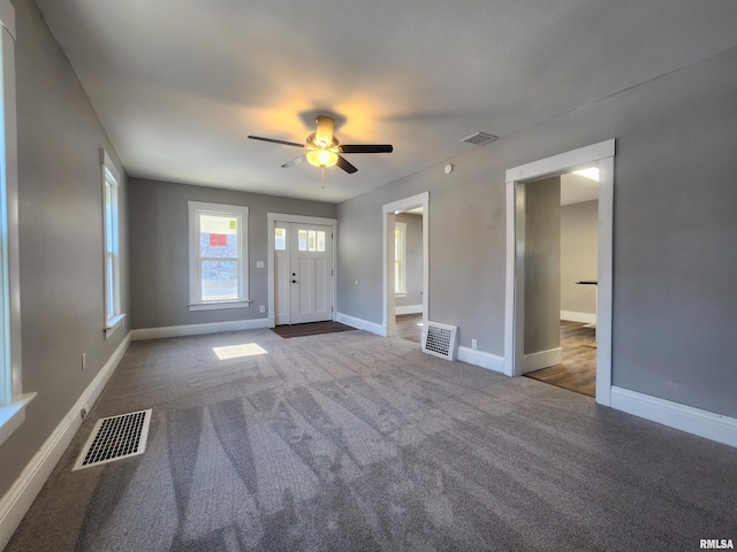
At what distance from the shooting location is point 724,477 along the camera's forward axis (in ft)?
5.68

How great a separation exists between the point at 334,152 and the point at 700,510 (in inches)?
132

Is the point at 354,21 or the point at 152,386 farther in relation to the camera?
the point at 152,386

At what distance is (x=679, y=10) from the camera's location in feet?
5.73

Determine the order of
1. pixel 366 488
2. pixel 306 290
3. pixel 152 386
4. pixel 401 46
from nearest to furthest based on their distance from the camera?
1. pixel 366 488
2. pixel 401 46
3. pixel 152 386
4. pixel 306 290

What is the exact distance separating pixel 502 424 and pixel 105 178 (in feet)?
14.6

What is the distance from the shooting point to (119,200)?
4.11 metres

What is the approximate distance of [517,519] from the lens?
145cm

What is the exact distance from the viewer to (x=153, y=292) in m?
5.21

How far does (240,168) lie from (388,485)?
171 inches

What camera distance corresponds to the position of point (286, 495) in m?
1.60

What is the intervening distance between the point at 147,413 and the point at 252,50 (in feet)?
9.20

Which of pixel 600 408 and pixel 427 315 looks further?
pixel 427 315

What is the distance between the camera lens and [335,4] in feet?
5.66

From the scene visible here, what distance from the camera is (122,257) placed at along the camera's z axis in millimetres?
4289

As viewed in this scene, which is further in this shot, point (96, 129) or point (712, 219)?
point (96, 129)

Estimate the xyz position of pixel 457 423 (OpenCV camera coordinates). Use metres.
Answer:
(0.66, 1.10, 2.34)

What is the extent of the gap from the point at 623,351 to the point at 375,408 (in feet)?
6.79

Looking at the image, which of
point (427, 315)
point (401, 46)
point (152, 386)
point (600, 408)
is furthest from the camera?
point (427, 315)

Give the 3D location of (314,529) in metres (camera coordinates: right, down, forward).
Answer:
(-0.23, 1.11, 1.38)

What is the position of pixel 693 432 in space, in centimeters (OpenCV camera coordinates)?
(226, 109, 219)

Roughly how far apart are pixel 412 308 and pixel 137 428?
6410 millimetres

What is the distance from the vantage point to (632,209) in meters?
2.51
